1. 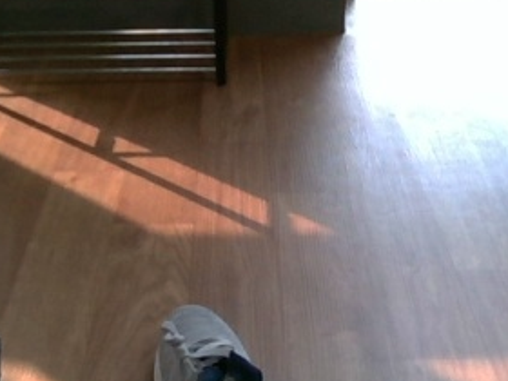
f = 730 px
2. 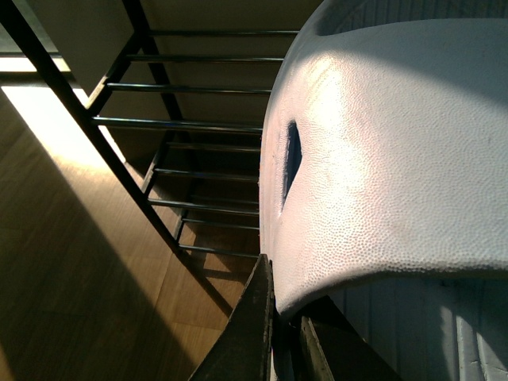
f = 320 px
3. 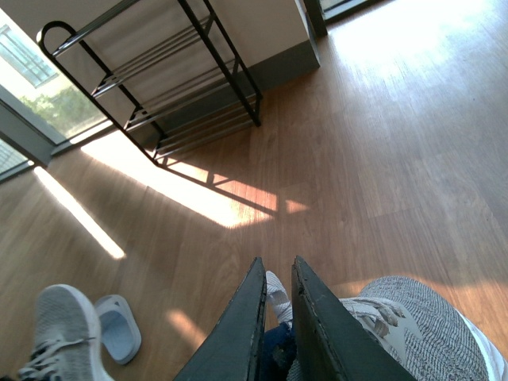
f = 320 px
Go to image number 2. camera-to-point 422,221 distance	6 centimeters
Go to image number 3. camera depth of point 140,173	131 centimeters
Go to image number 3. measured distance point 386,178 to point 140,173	97 centimeters
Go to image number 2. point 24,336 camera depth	64 centimeters
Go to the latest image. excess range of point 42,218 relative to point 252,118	40 centimeters
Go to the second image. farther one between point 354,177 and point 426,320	Point 426,320
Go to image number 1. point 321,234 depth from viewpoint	91 centimeters
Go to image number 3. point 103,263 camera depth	103 centimeters
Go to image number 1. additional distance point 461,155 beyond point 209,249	19 centimeters
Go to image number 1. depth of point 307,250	89 centimeters
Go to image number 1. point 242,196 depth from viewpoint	98 centimeters
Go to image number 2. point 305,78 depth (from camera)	9 centimeters
